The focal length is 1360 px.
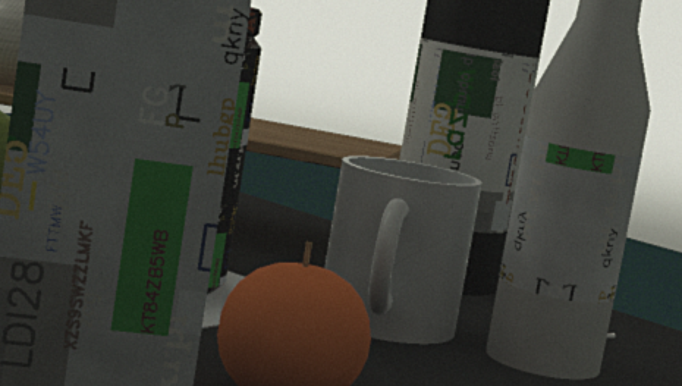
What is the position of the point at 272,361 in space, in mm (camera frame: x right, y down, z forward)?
(-27, 66, 539)

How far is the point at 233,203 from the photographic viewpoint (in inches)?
28.57

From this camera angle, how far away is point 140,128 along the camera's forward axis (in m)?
0.422

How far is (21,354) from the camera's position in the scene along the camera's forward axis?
42.8 cm

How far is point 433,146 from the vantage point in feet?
2.723

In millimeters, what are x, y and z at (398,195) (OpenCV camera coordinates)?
(29, 1, 686)

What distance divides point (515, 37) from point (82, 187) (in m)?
0.446

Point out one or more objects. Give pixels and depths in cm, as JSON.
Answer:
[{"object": "bottle", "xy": [578, 170], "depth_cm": 66.5}]

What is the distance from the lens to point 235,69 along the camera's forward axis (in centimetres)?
42.4

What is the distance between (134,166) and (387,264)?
250 millimetres

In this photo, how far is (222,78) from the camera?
1.389ft

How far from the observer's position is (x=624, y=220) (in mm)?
680

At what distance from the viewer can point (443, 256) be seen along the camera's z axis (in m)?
0.697
